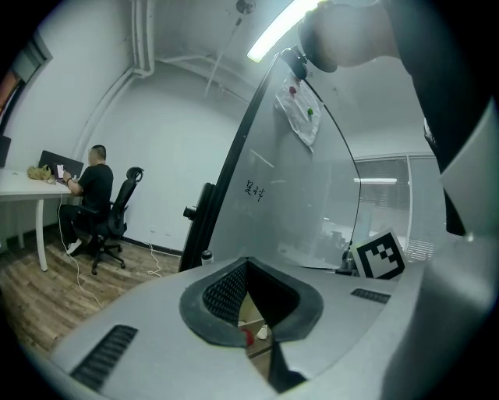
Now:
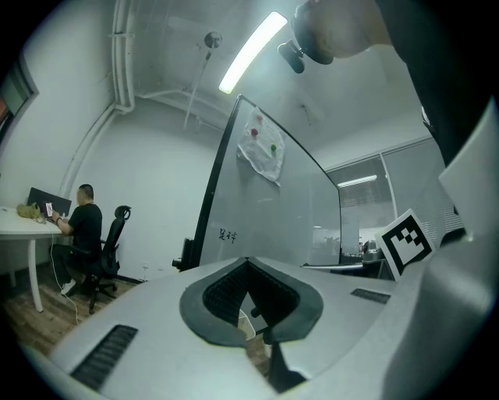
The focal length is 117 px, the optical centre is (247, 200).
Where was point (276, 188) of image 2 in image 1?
[309, 154]
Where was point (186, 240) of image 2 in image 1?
[207, 184]
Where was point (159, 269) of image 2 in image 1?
[166, 234]
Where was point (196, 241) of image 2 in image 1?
[217, 189]
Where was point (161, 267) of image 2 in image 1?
[169, 232]
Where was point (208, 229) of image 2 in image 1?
[234, 178]
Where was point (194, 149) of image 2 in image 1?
[213, 118]
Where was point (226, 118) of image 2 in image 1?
[251, 89]
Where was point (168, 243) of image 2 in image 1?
[177, 209]
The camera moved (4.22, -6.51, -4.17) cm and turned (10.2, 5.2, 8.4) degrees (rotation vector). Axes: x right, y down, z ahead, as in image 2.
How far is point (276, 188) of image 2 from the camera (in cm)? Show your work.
In image 1: (309, 154)
Lens distortion: too large to triangulate
Depth ≈ 42.0 cm
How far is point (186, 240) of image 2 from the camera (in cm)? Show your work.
In image 1: (207, 184)
Lens distortion: too large to triangulate
Depth ≈ 22.5 cm
